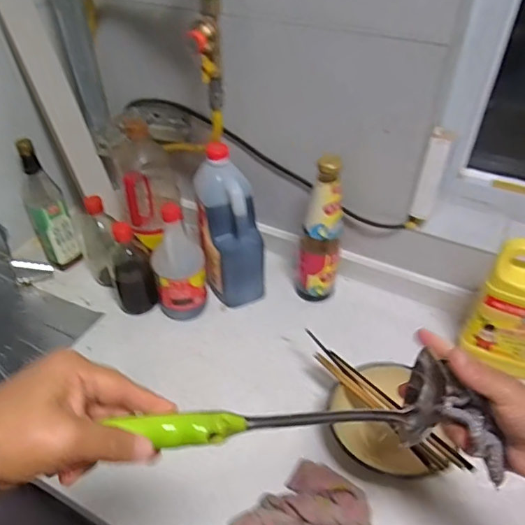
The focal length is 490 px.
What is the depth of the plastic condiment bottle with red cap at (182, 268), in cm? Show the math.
Endpoints: (166, 202), (189, 319)
Actual size ≈ 20.1 cm
Apparent size = √((189 - 166)² + (319 - 202)²) = 119 px
Distance from the camera = focal length · actual size / apparent size = 490 · 20.1 / 119 = 82.8 cm
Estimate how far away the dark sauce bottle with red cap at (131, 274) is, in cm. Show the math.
Endpoints: (120, 221), (141, 314)
Actual size ≈ 16.7 cm
Apparent size = √((141 - 120)² + (314 - 221)²) = 95 px
Distance from the camera = focal length · actual size / apparent size = 490 · 16.7 / 95 = 86.1 cm
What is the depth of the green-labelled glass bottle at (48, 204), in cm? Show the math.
Endpoints: (18, 139), (69, 267)
Actual size ≈ 25.7 cm
Apparent size = √((69 - 18)² + (267 - 139)²) = 138 px
Distance from the camera = focal length · actual size / apparent size = 490 · 25.7 / 138 = 91.3 cm
